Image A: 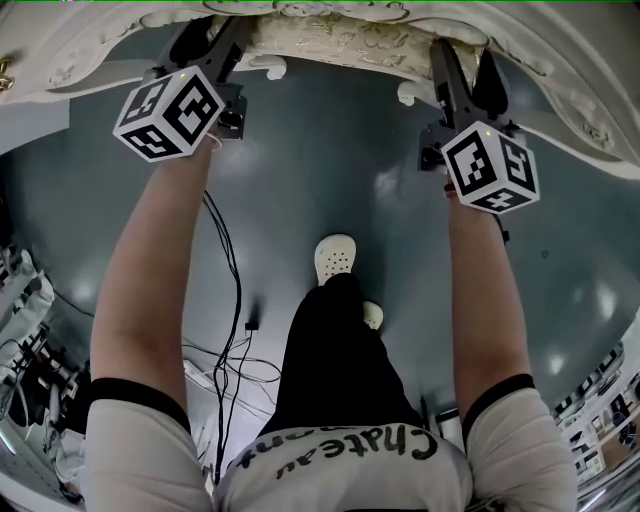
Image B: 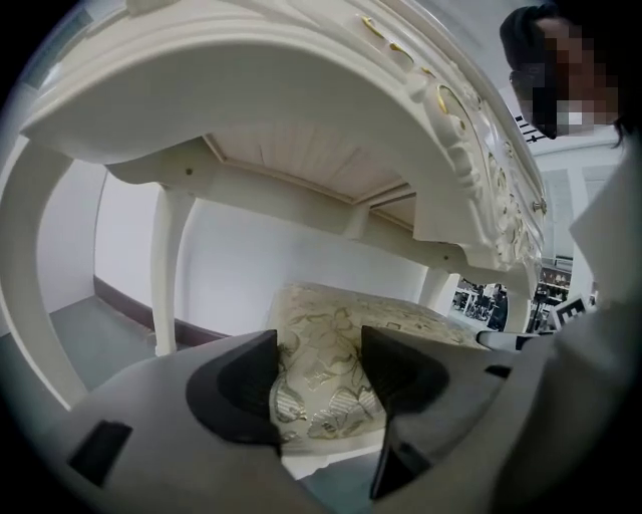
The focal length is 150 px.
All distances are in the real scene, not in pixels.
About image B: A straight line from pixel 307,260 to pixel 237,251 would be 208 millimeters long.
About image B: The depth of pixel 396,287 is 552 millimeters.
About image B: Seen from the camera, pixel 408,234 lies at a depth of 473 millimeters.
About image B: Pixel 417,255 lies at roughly 499 millimeters from the camera.
